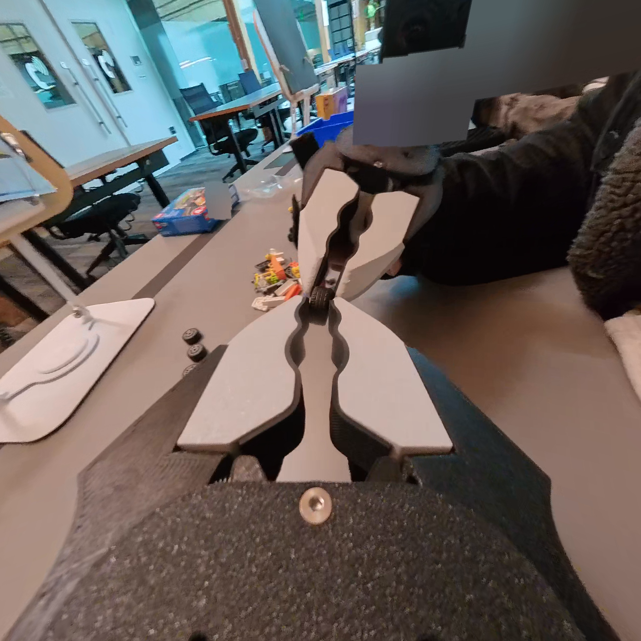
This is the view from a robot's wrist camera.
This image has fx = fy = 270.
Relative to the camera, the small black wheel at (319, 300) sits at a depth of 137 mm.
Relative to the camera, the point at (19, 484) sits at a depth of 246 mm.
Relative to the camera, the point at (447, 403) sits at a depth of 74 mm.
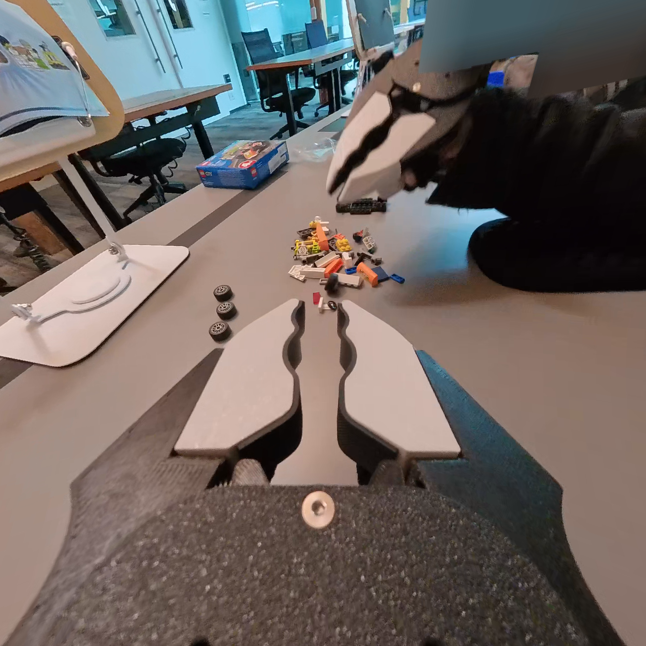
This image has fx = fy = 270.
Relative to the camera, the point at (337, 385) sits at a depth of 231 mm.
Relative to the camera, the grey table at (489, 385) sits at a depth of 214 mm.
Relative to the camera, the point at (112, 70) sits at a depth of 3616 mm.
